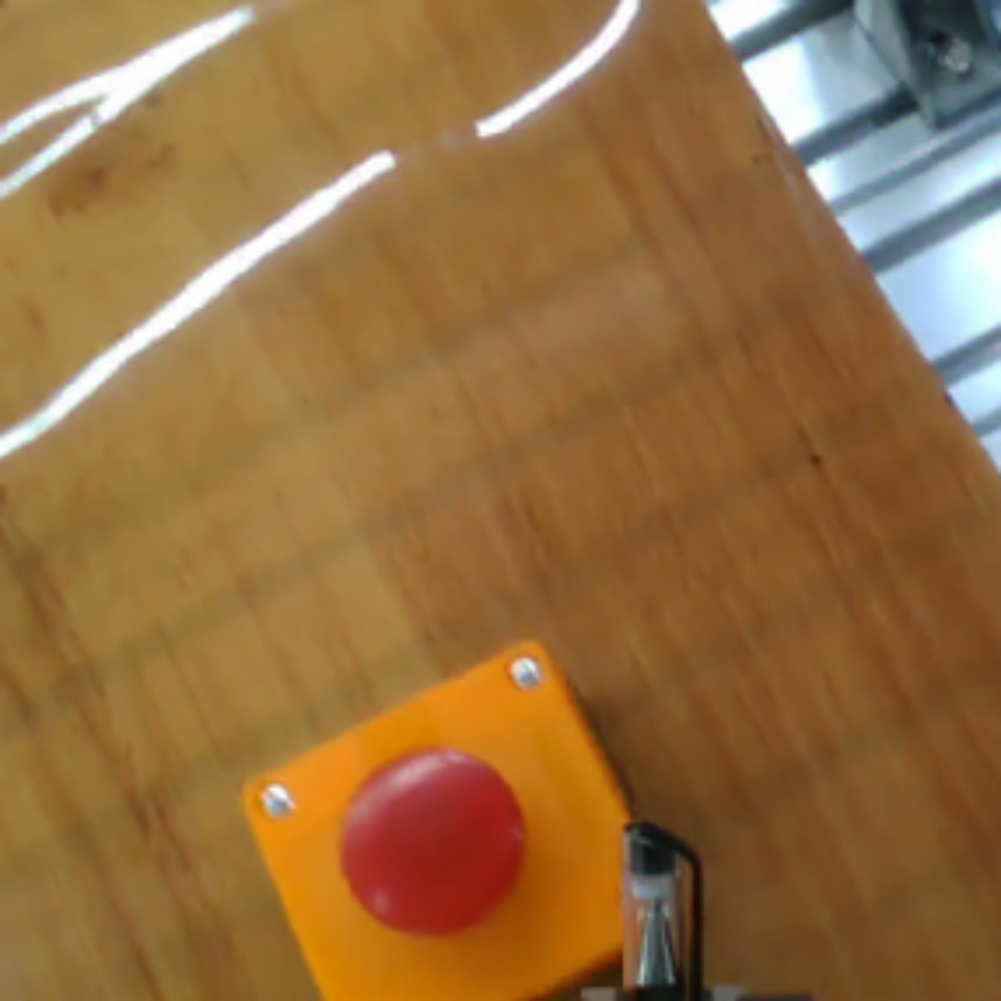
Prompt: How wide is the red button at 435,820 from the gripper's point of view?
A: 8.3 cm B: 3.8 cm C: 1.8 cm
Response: B: 3.8 cm

